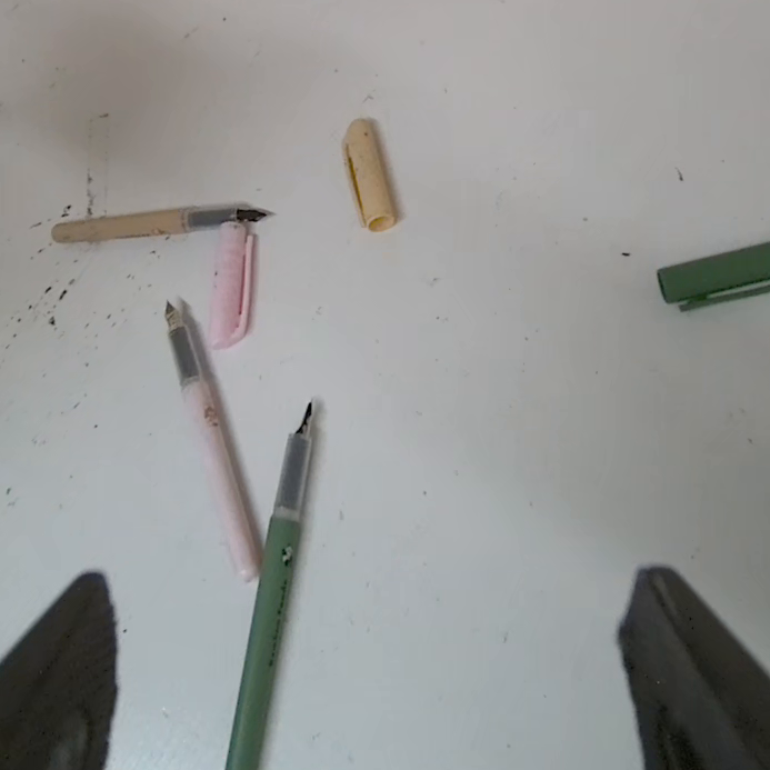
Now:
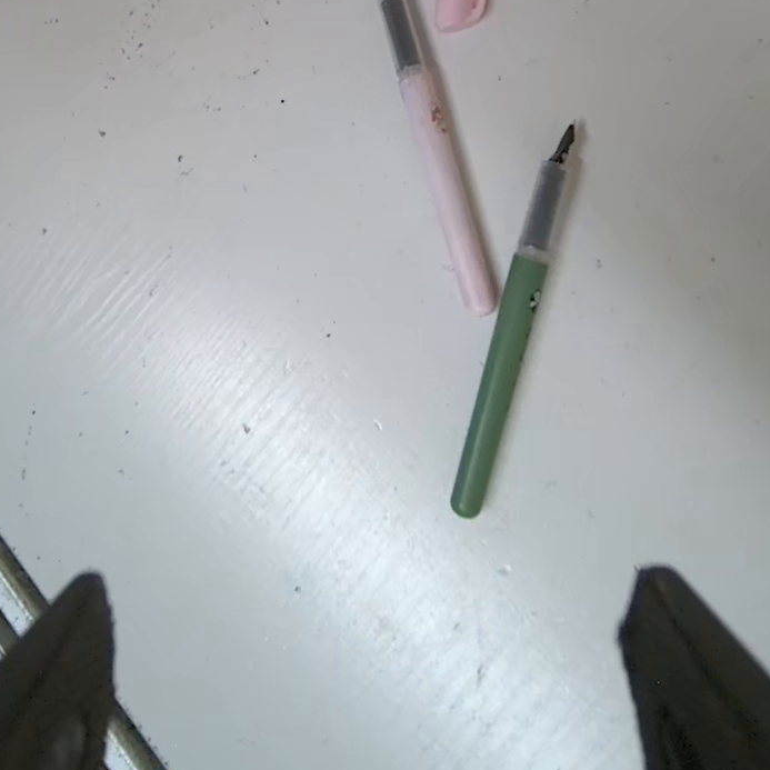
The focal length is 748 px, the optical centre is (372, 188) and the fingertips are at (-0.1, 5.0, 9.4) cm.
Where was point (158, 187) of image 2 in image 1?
out of view
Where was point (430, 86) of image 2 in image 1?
[205, 390]
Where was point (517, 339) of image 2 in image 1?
[276, 593]
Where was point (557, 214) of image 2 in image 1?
[304, 477]
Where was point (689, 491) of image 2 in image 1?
[427, 711]
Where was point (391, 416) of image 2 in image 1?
[176, 700]
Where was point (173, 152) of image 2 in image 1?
[3, 487]
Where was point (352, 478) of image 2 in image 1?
out of view
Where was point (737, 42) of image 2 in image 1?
[421, 323]
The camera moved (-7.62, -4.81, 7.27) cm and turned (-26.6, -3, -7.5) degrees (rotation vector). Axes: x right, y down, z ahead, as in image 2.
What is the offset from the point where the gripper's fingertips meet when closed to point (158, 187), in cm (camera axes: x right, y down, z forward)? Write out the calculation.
In image 1: out of view, so can't triangulate
Depth ≈ 29.2 cm
Right of the camera = (x - centre x) × depth / focal length = (158 - 372) × 29.2 / 748 = -8.4 cm
Down from the camera = (y - centre y) × depth / focal length = (187 - 188) × 29.2 / 748 = 0.0 cm
Offset = (right, down, depth) - fingertips = (-8.4, 0.0, 29.2) - (-0.1, 5.0, 9.4) = (-8.3, -5.0, 19.8) cm
Between the fingers? no
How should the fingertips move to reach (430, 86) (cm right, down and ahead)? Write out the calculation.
In image 1: (205, 390)
Lens distortion: small
Without the rotation = (205, 390) rotated by (26.6, 3, 7.5) degrees = (246, 16)
Shift in x = 246 - 430 = -184 px
Pixels from centre = 246 - 372 = -126 px
Depth = (focal length × move right - pixels from centre × move ahead) / shift = (748 × (-7.62) - (-126) × 7.27) / (-184) = (-5699.76 - (-916.02)) / (-184) = -4783.74 / (-184) = 26.0 cm
Right of the camera ≈ 2.0 cm
Down from the camera ≈ -3.3 cm
Offset = (right, down, depth) - fingertips = (2.0, -3.3, 26.0) - (-0.1, 5.0, 9.4) = (2.1, -8.3, 16.6) cm
Between the fingers? no
